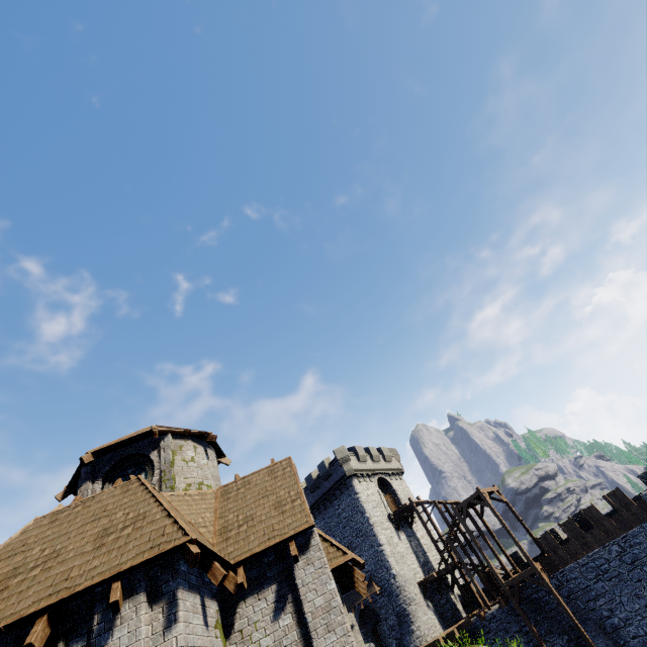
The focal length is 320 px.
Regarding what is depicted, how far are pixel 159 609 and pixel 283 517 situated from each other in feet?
13.7

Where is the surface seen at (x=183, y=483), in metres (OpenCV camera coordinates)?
(-5.37, 6.15, 12.41)

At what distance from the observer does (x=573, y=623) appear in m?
21.9

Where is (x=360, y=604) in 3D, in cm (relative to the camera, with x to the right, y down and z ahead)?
(346, 2627, 3030)

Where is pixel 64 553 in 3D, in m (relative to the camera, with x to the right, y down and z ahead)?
(-6.19, 5.49, 7.72)

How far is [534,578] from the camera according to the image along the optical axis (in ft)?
84.3

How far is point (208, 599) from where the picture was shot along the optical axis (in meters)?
8.13

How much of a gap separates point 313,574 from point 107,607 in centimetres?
494

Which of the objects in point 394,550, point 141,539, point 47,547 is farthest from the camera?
point 394,550

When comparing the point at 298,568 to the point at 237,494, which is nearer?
the point at 298,568

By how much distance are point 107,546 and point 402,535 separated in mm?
32927

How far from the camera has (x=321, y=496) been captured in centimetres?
3644

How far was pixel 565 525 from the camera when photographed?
24297 mm

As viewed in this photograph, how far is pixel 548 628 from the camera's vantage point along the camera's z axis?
23219 mm

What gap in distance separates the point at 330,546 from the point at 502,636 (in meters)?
25.5

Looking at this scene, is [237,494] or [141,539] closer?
[141,539]

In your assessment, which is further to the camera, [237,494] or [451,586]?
[451,586]

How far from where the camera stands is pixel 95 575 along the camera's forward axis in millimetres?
6777

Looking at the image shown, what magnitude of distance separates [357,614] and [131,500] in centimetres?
3175

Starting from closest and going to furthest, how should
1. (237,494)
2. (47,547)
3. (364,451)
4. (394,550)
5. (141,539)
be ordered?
1. (141,539)
2. (47,547)
3. (237,494)
4. (394,550)
5. (364,451)

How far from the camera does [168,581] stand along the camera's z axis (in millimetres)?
6875

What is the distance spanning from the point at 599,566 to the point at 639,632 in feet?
11.2

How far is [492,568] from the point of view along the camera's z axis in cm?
2583
